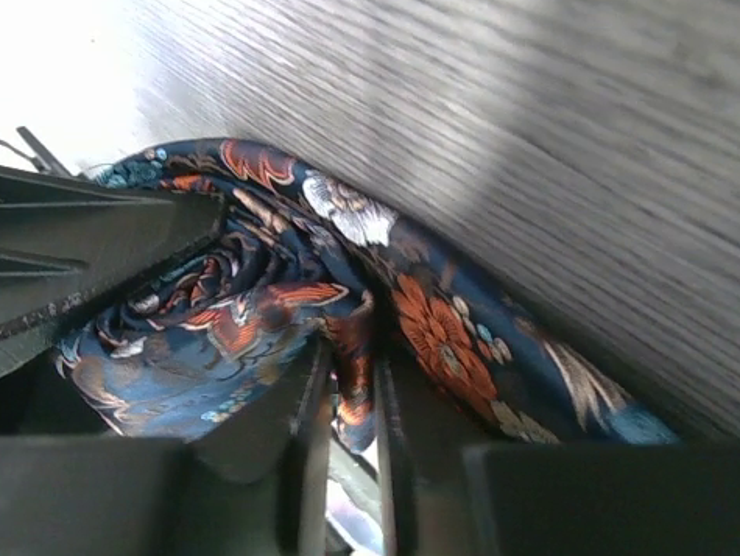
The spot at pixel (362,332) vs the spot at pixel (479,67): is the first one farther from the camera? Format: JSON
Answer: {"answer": true}
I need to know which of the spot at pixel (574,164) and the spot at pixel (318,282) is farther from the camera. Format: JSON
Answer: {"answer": "spot at pixel (318,282)"}
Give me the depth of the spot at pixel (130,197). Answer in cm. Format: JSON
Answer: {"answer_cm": 14.8}
